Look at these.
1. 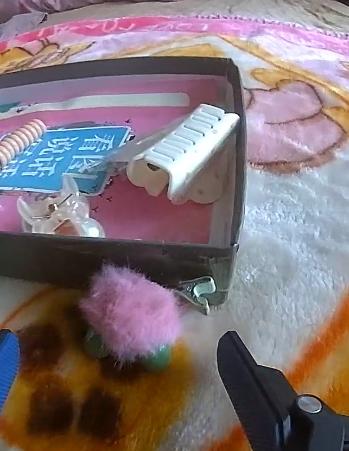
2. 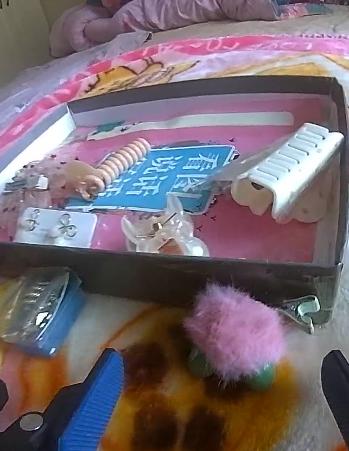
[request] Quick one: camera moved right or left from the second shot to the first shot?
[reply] right
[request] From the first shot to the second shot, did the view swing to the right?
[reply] no
